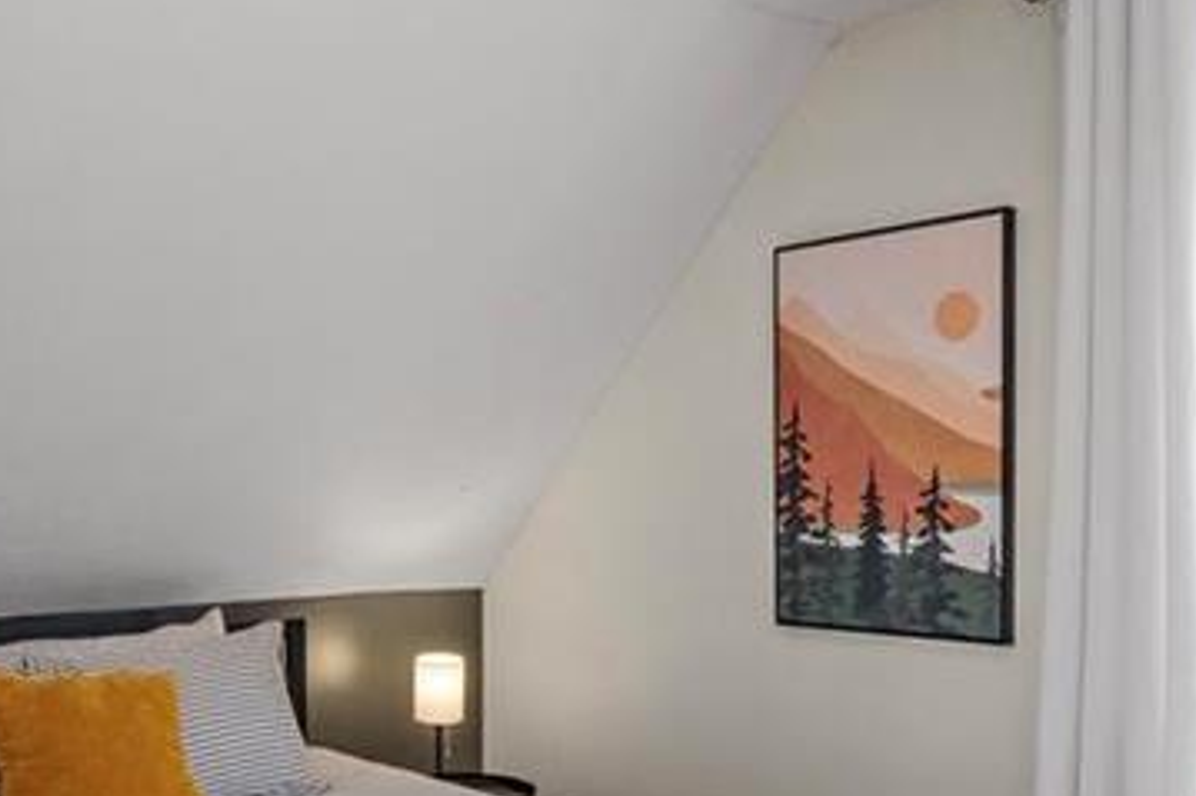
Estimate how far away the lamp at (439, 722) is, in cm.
379.2
